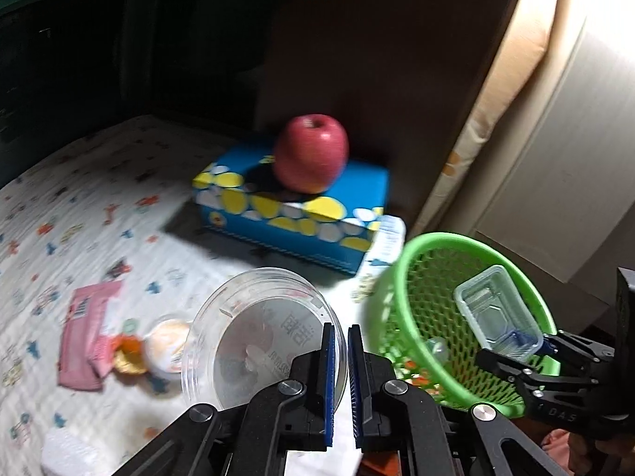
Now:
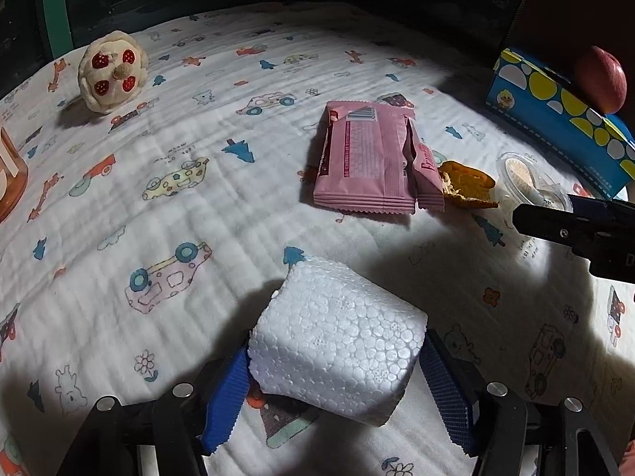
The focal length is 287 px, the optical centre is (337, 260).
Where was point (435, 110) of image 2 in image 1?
[147, 266]
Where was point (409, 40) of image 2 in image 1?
[178, 154]
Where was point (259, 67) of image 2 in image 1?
[46, 254]
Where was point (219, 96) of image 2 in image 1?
[23, 294]
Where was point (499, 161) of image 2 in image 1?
[147, 332]
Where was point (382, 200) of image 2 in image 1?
[84, 382]
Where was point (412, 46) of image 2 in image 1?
[173, 166]
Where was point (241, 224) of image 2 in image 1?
[39, 401]
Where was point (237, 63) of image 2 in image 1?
[35, 249]
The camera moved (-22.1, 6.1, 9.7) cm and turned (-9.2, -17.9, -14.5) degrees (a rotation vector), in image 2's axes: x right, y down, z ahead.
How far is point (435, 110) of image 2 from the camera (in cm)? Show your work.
Match in image 1: (147, 266)
Lens distortion: too large to triangulate
Depth by eye ~ 25.1 cm
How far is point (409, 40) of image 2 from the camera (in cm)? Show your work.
Match in image 1: (178, 154)
Lens distortion: too large to triangulate
Depth by eye ~ 39.7 cm
